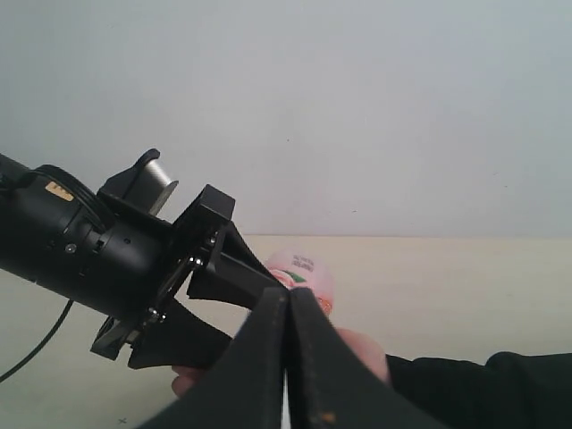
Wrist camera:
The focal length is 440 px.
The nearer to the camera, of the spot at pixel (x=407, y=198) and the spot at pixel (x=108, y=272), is the spot at pixel (x=108, y=272).
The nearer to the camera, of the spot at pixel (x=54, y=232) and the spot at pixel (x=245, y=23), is the spot at pixel (x=54, y=232).
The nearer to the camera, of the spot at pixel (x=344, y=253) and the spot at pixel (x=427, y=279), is the spot at pixel (x=427, y=279).
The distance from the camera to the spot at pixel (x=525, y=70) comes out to 543 mm.
